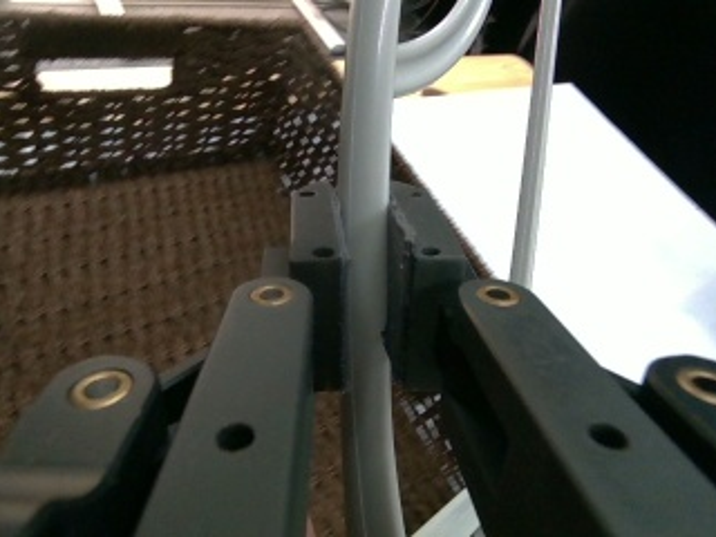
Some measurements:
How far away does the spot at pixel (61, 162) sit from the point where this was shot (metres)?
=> 0.318 metres
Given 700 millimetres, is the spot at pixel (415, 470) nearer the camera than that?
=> yes
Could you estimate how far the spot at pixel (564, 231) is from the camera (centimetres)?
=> 51.7 centimetres
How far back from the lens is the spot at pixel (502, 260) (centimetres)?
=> 45.3 centimetres
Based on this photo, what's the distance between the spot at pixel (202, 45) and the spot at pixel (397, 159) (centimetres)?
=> 15.3 centimetres
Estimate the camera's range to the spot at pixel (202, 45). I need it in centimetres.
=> 31.1 centimetres
